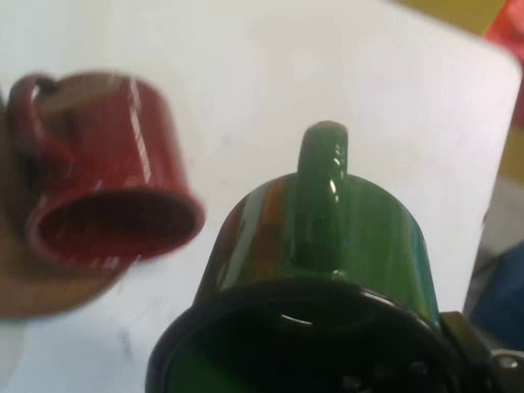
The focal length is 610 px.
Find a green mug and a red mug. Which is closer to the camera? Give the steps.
Green mug: at (316, 286), depth ≈ 13.3 cm
Red mug: at (116, 206), depth ≈ 40.9 cm
Compare the depths: 13.3 < 40.9
Closer: green mug
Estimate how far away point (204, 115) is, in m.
0.500
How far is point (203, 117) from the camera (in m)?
0.499
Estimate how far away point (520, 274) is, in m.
1.293
